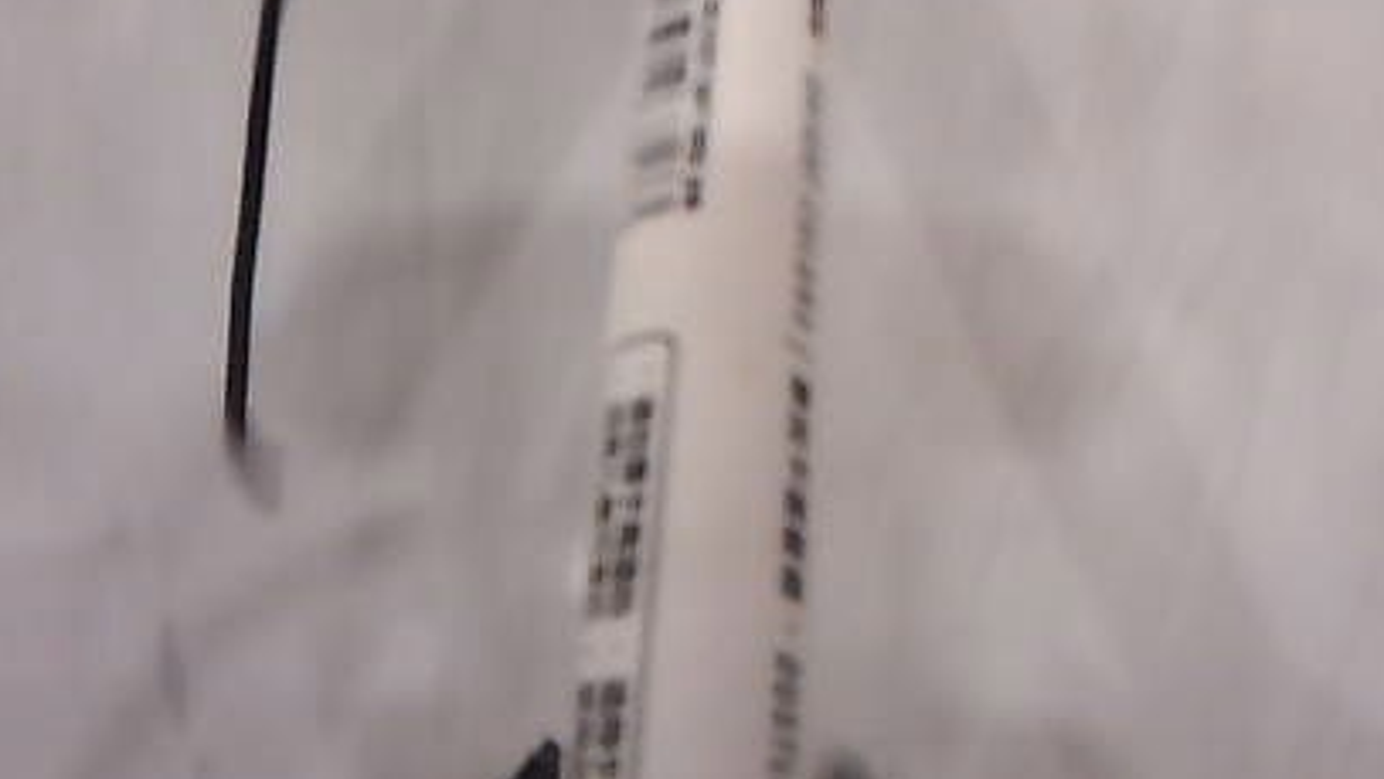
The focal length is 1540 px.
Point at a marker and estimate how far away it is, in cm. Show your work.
Location: (709, 372)
Edges: (613, 250), (817, 260)
Apparent span = sqrt((817 - 613)^2 + (260 - 250)^2) = 204 px
True span: about 1.3 cm
Distance from the camera = focal length * true span / apparent span = 1540 * 1.3 / 204 = 9.8 cm
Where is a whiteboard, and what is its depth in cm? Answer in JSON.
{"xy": [1348, 134], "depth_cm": 14.9}
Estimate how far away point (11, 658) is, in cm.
17.5
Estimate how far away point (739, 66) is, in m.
0.10
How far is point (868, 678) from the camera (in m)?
0.17
